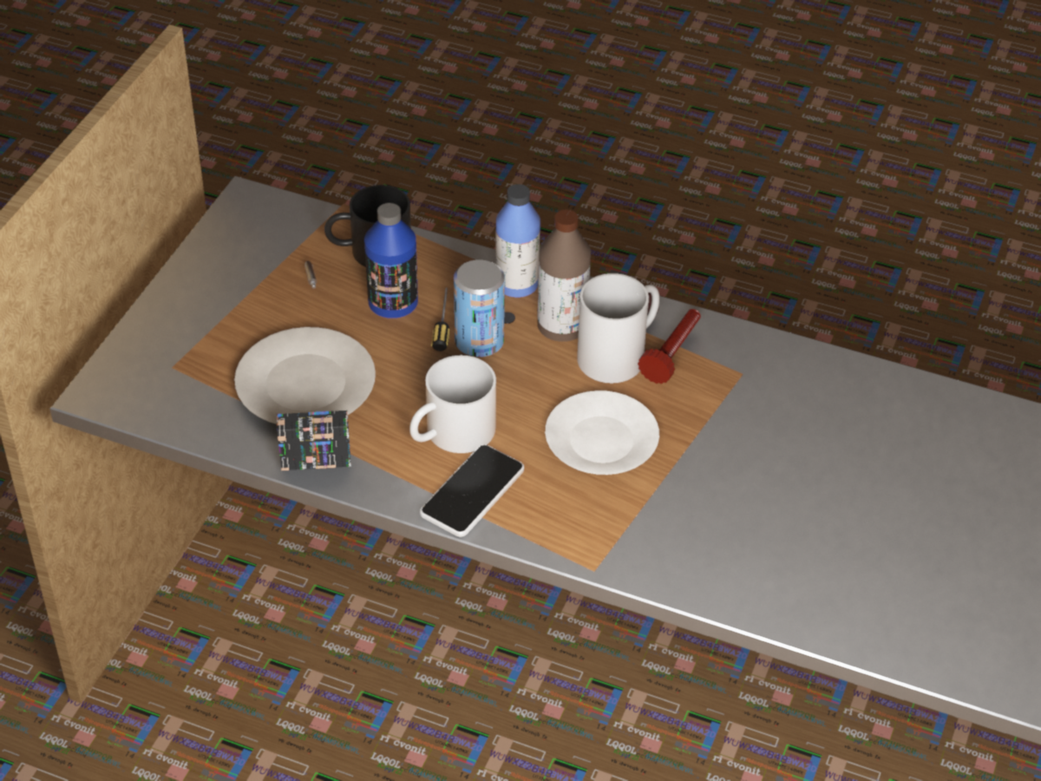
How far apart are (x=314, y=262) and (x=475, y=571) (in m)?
0.719

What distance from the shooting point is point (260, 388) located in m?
2.546

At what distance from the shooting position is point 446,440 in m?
2.470

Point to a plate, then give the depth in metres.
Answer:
[304,373], 2.570 metres

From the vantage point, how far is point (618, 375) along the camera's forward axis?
100.89 inches

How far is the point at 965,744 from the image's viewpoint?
118.04 inches

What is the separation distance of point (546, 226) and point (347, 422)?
147.5cm

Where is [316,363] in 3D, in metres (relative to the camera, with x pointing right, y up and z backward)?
(-0.270, 0.036, -2.584)

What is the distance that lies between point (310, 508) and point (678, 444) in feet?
3.261

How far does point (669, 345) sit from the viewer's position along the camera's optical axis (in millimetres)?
2575

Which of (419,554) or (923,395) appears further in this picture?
(419,554)

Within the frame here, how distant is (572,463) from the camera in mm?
2449

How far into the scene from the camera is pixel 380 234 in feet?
8.420

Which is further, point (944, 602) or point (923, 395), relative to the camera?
point (923, 395)

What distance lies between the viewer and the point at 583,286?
99.70 inches

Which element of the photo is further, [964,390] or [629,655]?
[629,655]

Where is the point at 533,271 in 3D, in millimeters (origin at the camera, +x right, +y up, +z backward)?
(18, 163, -2663)

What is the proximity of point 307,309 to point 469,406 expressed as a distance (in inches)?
13.95
